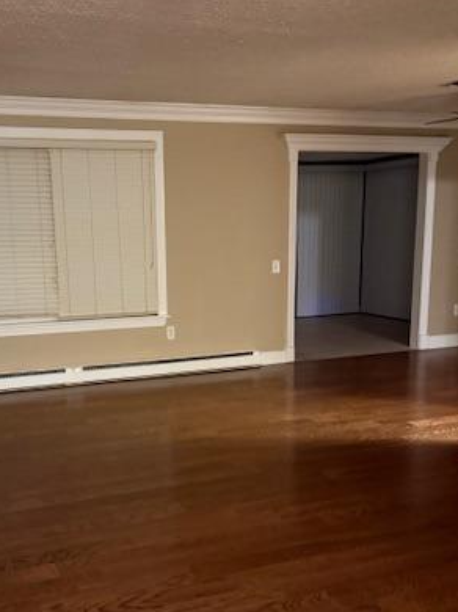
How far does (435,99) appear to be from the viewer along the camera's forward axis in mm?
6055

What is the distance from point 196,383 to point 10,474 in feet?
7.97

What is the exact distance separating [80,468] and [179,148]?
3305 mm

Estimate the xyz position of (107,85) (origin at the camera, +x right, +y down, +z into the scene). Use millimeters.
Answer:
(-893, -1600, 5030)

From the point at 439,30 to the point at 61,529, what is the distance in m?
3.26

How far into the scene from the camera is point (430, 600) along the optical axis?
8.25 ft

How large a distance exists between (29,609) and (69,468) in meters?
1.51

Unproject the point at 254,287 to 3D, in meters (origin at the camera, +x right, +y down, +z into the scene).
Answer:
(0.25, -0.17, 6.62)

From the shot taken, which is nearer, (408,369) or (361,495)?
(361,495)

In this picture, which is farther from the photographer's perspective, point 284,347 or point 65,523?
point 284,347

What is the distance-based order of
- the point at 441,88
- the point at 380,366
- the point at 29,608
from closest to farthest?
the point at 29,608 → the point at 441,88 → the point at 380,366

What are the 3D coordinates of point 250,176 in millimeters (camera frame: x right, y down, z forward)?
(192, -1203, 6469)

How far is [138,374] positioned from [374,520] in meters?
3.36

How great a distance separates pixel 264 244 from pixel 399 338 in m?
2.46

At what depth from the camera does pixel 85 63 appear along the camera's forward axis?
430 centimetres

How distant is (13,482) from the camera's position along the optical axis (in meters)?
3.68

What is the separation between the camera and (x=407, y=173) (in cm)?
910

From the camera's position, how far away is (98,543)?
2.96 meters

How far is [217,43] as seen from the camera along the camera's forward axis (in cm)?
393

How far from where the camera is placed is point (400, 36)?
3905 millimetres

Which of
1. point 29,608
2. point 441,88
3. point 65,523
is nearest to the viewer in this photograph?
point 29,608

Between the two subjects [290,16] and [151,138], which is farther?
[151,138]

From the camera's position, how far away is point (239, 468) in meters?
3.92
